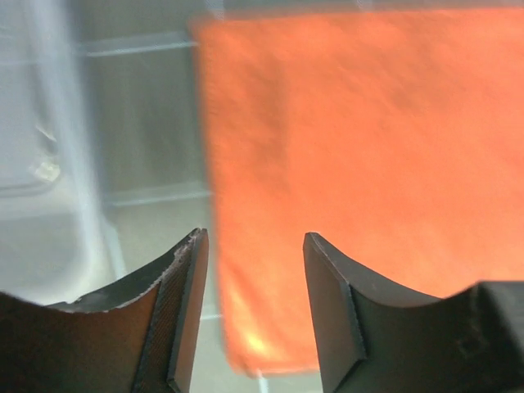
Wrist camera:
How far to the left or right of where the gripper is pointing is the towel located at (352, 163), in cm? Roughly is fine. Right 8 cm
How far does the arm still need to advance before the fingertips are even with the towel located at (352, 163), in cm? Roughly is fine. 10 cm
